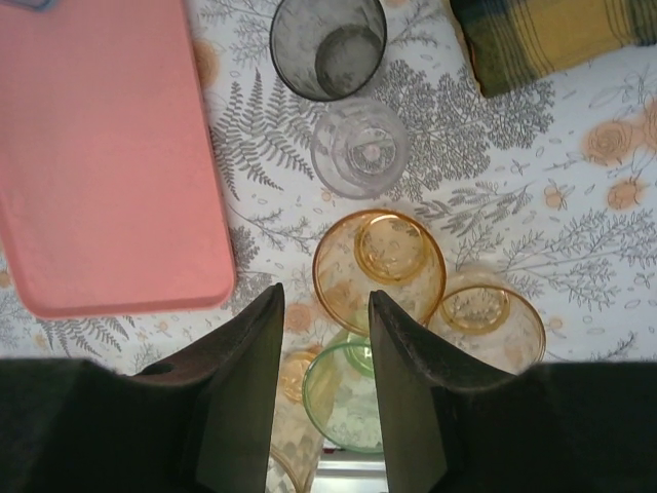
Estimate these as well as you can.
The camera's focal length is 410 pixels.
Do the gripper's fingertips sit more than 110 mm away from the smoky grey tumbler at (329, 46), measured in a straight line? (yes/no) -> yes
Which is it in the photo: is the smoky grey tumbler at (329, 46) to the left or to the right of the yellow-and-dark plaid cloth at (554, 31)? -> left
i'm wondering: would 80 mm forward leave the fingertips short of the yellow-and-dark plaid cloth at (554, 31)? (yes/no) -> yes
